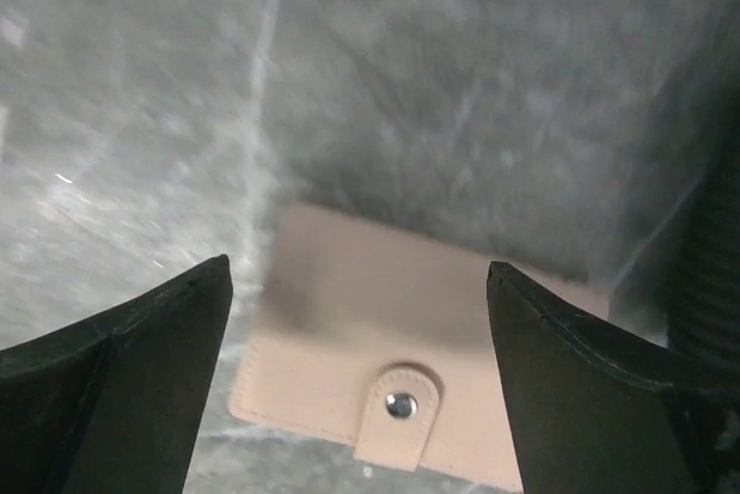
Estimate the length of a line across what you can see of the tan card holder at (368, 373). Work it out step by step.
Real size ≈ 7.7 cm
Edge pixels: (370, 461), (434, 242)
Size in pixels = √((434 - 370)² + (461 - 242)²) = 228 px
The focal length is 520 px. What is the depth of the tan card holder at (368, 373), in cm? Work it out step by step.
Depth = focal length × real size / size in pixels = 520 × 7.7 / 228 = 17.6 cm
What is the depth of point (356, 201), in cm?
17.0
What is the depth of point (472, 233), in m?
0.17
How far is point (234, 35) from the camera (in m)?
0.16
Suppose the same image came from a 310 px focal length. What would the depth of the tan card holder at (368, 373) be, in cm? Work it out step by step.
Depth = focal length × real size / size in pixels = 310 × 7.7 / 228 = 10.5 cm
